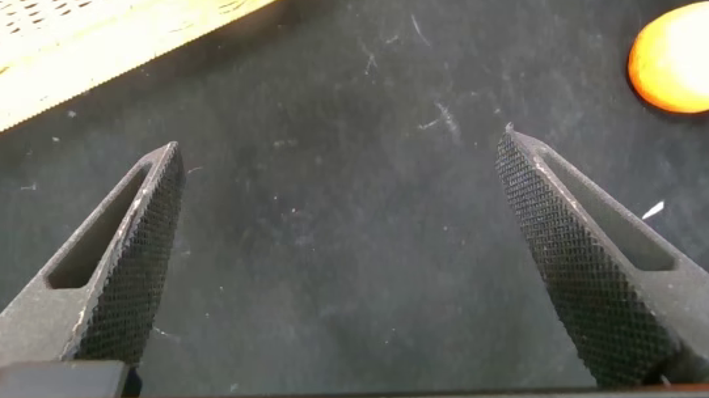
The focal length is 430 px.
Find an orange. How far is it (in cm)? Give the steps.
Location: (683, 49)
Opposite edges: (680, 8), (680, 111)
Size in the image = 111 - 8 = 103 px
Physical size: about 7.1 cm
Distance = focal length * physical size / size in the image = 430 * 7.1 / 103 = 29.6 cm
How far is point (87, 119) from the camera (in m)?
0.256
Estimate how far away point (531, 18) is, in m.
0.318
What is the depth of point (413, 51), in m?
0.295
